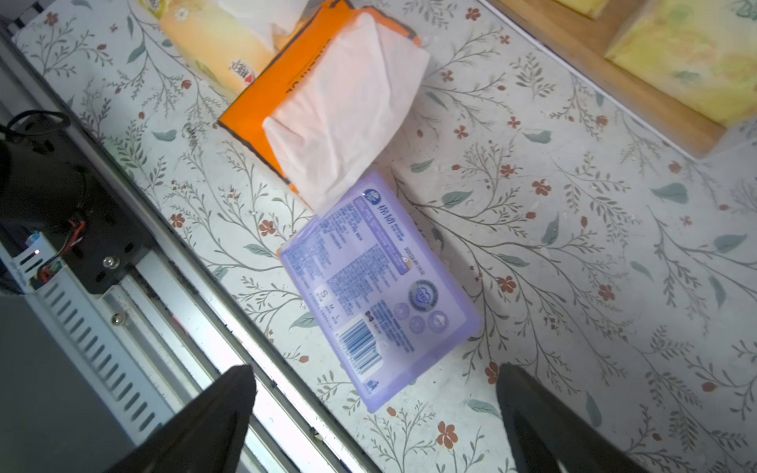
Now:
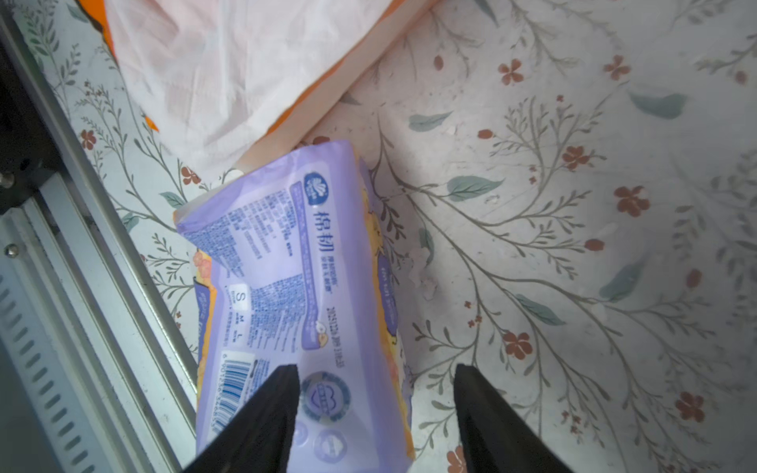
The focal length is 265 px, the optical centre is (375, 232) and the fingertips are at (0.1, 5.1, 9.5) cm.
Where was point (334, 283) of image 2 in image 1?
[402, 235]
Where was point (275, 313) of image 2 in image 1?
[358, 283]
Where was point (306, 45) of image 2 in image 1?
[371, 137]
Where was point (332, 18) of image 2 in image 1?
[382, 124]
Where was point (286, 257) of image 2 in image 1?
[358, 242]
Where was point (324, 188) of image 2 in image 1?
[377, 194]
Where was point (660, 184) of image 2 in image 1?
[553, 176]
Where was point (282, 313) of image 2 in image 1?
[366, 277]
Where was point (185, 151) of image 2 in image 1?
[314, 198]
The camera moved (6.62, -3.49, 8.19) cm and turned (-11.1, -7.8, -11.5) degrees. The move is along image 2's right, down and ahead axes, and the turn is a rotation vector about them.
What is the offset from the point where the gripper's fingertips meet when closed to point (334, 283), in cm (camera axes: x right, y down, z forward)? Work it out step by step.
Match in image 1: (402, 235)
Lens distortion: small
Corrected for the turn = (402, 235) rotated by (11.1, 7.8, 11.5) degrees = (444, 192)
Parallax in x = 444 - 334 = 110 px
Pixels from centre = 444 - 375 = 69 px
Depth = (focal length * move right - pixels from centre * move ahead) / parallax = (265 * 6.62 - 69 * 8.19) / 110 = (1754.3 - 565.11) / 110 = 1189.19 / 110 = 10.8 cm
Right of the camera ~ -1.7 cm
Down from the camera ~ 1.9 cm
From the fingertips = (right, down, depth) - fingertips = (-1.7, 1.9, 10.8) - (0.1, 5.1, 9.5) = (-1.8, -3.2, 1.3) cm
Would the fingertips close on that exact spot? no
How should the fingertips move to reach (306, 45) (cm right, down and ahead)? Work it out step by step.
Match in image 1: (371, 137)
Lens distortion: small
Corrected for the turn = (371, 137) rotated by (11.1, 7.8, 11.5) degrees = (435, 78)
Parallax in x = 435 - 306 = 129 px
Pixels from centre = 435 - 375 = 60 px
Depth = (focal length * move right - pixels from centre * move ahead) / parallax = (265 * 6.62 - 60 * 8.19) / 129 = (1754.3 - 491.4) / 129 = 1262.9 / 129 = 9.8 cm
Right of the camera ~ -2.5 cm
Down from the camera ~ -6.4 cm
From the fingertips = (right, down, depth) - fingertips = (-2.5, -6.4, 9.8) - (0.1, 5.1, 9.5) = (-2.6, -11.5, 0.3) cm
Would the fingertips close on that exact spot? no
